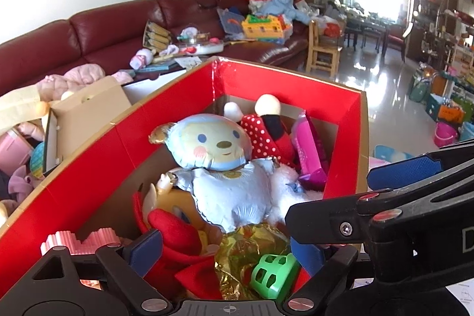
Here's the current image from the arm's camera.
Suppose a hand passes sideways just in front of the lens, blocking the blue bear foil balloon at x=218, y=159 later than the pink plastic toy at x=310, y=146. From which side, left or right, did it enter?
right
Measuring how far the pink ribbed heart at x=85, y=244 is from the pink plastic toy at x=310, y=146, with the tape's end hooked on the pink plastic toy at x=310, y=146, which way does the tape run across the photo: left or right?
left
